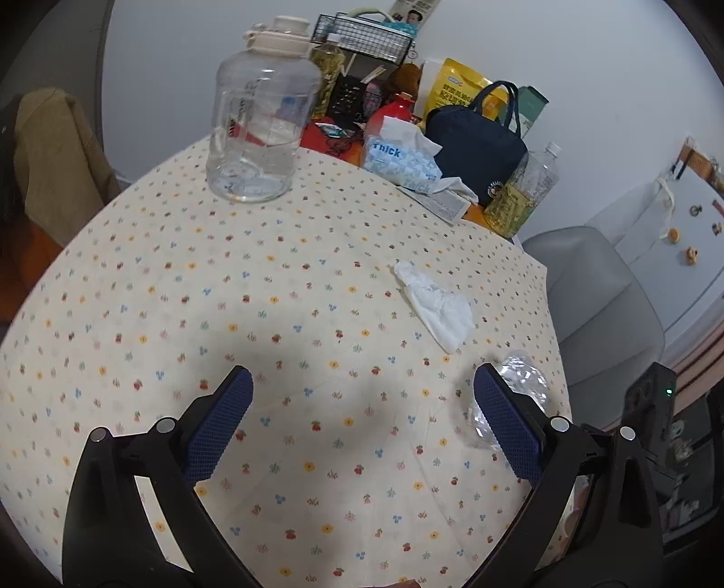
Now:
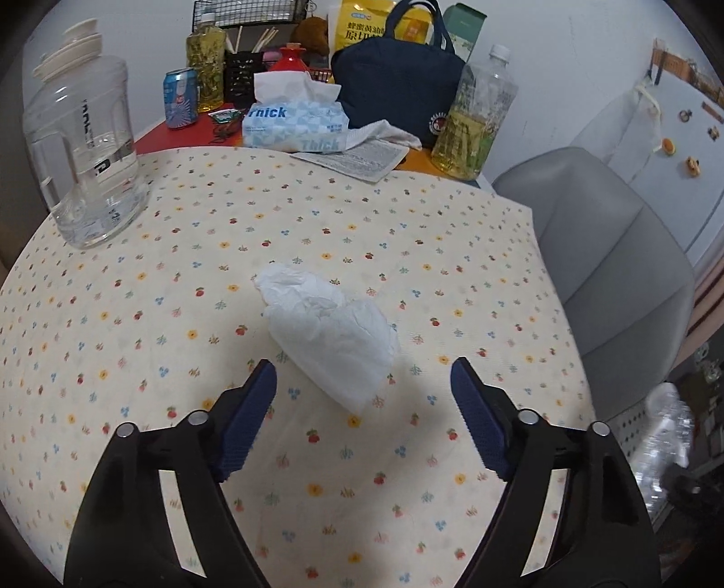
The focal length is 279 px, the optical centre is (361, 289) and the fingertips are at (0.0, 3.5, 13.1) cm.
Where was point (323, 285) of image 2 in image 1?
[431, 281]
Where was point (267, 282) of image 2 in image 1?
[402, 270]
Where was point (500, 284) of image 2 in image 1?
[520, 311]
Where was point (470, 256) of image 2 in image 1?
[505, 289]
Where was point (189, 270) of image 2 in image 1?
[345, 248]
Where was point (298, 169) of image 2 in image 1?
[403, 200]
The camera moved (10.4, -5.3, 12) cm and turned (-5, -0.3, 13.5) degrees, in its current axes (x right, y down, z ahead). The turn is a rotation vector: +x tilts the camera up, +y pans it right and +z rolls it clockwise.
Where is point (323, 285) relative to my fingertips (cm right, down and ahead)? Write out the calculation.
Match in image 1: (431, 281)
Lens distortion: small
With the camera's turn undone = (431, 281) rotated by (5, 0.3, -13.5) degrees = (426, 240)
Parallax in x = 426 − 323 = 103 px
Pixels from centre = 426 − 361 = 65 px
Depth = (focal length × move right − pixels from centre × move ahead) ÷ parallax = (279 × 10.4 − 65 × 12) ÷ 103 = (2901.6 − 780) ÷ 103 = 2121.6 ÷ 103 = 20.6 cm
Right of the camera = (x − centre x) × depth ÷ focal length = (323 − 361) × 20.6 ÷ 279 = -2.8 cm
Down from the camera = (y − centre y) × depth ÷ focal length = (285 − 289) × 20.6 ÷ 279 = -0.3 cm
From the fingertips = (right, down, depth) − fingertips = (-2.8, -0.3, 20.6) − (0.0, 3.5, 13.1) = (-2.8, -3.8, 7.5) cm
Between the fingers? no
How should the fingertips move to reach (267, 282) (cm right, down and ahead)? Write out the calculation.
Match in image 1: (402, 270)
Lens distortion: small
With the camera's turn undone = (402, 270) rotated by (5, 0.3, -13.5) degrees = (395, 236)
Parallax in x = 395 − 267 = 128 px
Pixels from centre = 395 − 361 = 34 px
Depth = (focal length × move right − pixels from centre × move ahead) ÷ parallax = (279 × 10.4 − 34 × 12) ÷ 128 = (2901.6 − 408) ÷ 128 = 2493.6 ÷ 128 = 19.5 cm
Right of the camera ≈ -6.9 cm
Down from the camera ≈ -0.6 cm
From the fingertips = (right, down, depth) − fingertips = (-6.9, -0.6, 19.5) − (0.0, 3.5, 13.1) = (-6.9, -4.1, 6.4) cm
Between the fingers? no
